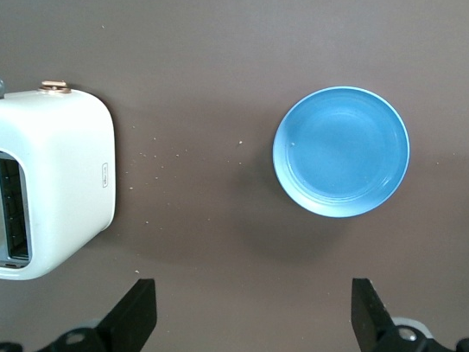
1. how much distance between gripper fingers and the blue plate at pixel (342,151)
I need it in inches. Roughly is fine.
Around 15 in, I'd say.
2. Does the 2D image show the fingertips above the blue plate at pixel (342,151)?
No.
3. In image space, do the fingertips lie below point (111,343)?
No.
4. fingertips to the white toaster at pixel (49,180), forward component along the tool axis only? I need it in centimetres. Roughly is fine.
Looks like 22 cm.
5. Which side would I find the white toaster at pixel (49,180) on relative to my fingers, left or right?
I'd say left.
